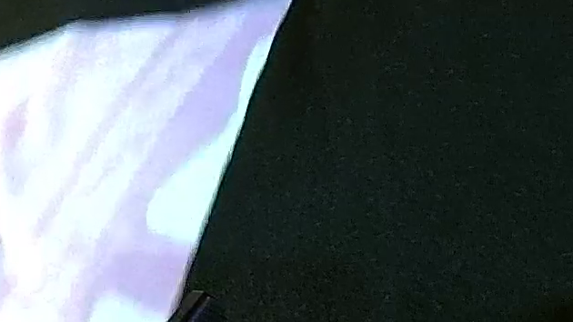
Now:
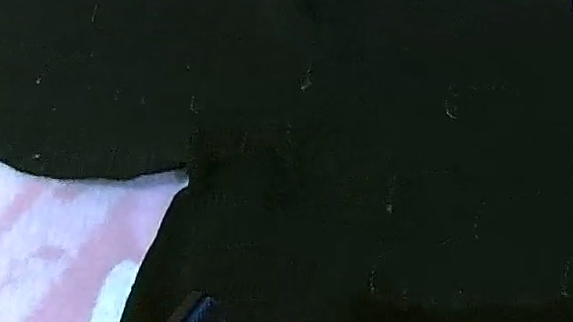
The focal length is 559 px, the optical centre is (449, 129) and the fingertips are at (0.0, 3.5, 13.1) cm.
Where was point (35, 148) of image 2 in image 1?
[179, 0]
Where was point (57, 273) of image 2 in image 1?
[210, 61]
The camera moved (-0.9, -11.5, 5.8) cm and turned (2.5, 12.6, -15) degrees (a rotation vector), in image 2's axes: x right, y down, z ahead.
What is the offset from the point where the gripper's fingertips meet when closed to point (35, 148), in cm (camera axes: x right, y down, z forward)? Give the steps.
Same point in image 1: (179, 0)
Lens distortion: too large to triangulate
Estimated depth ~ 19.5 cm
Right of the camera ~ -18.1 cm
Down from the camera ~ 0.8 cm
Offset = (right, down, depth) - fingertips = (-18.1, 0.8, 19.5) - (0.0, 3.5, 13.1) = (-18.1, -2.7, 6.4) cm
Between the fingers? no
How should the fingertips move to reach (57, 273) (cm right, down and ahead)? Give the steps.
Same point in image 1: (210, 61)
Lens distortion: too large to triangulate
Estimated depth ~ 17.0 cm
Right of the camera ~ -15.0 cm
Down from the camera ~ 5.5 cm
Offset = (right, down, depth) - fingertips = (-15.0, 5.5, 17.0) - (0.0, 3.5, 13.1) = (-15.0, 2.0, 3.9) cm
Between the fingers? no
